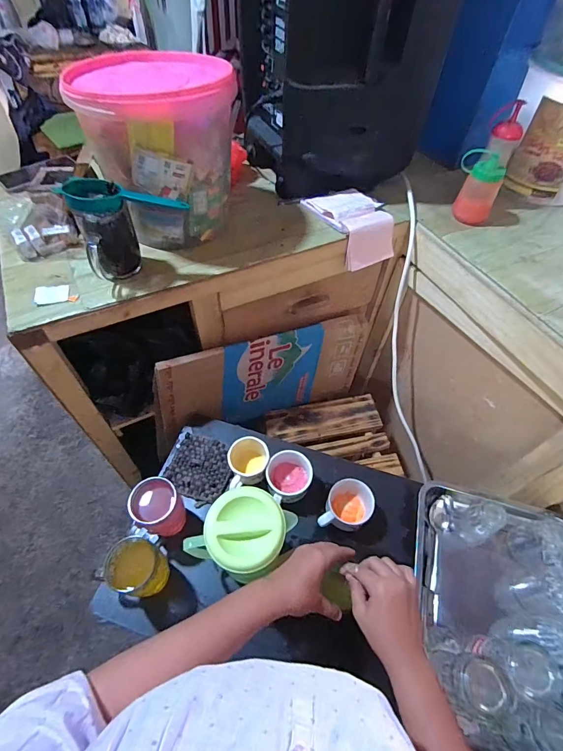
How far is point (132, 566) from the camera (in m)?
0.551
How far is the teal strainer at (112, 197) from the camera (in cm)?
56.1
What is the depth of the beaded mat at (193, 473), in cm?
73.8
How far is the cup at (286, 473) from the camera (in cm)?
70.6
